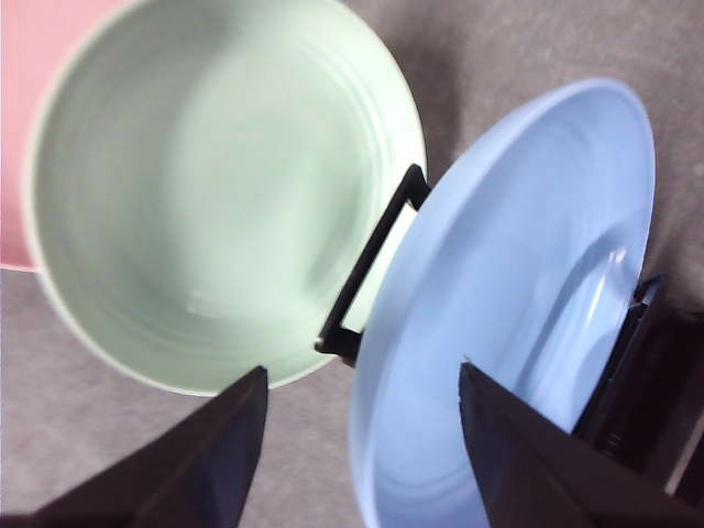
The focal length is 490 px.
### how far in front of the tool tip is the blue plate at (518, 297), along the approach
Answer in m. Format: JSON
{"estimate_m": 0.085}

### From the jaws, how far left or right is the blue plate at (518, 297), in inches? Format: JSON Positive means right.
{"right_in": 2.6}

